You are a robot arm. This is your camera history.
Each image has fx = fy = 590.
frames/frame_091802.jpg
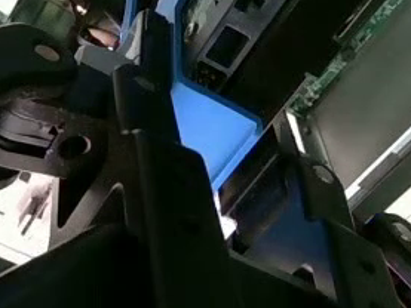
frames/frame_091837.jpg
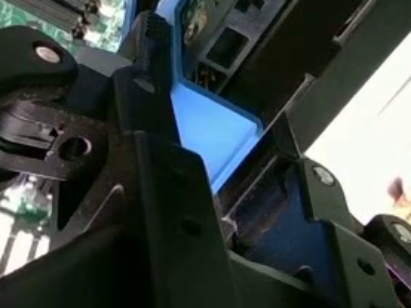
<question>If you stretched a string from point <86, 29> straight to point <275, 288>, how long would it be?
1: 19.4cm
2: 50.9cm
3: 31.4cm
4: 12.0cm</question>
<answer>3: 31.4cm</answer>
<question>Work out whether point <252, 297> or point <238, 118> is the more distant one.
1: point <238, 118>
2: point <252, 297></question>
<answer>1: point <238, 118></answer>
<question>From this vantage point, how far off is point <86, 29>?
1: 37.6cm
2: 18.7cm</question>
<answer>1: 37.6cm</answer>
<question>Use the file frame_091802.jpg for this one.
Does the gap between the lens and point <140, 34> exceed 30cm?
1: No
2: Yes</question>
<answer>1: No</answer>
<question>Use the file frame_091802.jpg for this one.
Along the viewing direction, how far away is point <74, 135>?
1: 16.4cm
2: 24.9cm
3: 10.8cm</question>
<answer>3: 10.8cm</answer>
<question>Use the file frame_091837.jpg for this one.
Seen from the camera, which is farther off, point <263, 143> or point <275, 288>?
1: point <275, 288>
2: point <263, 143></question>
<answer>2: point <263, 143></answer>
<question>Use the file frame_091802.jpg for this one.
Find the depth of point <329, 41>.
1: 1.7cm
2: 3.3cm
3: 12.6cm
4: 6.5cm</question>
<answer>3: 12.6cm</answer>
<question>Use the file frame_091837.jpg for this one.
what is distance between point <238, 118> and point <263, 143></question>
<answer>1.1cm.</answer>
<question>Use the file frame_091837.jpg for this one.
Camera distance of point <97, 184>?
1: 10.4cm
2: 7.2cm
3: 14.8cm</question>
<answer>1: 10.4cm</answer>
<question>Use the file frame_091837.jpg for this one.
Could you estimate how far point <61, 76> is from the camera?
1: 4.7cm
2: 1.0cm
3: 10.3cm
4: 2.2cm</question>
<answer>3: 10.3cm</answer>
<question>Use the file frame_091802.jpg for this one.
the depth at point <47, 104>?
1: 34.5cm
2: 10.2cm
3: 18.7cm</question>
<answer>2: 10.2cm</answer>
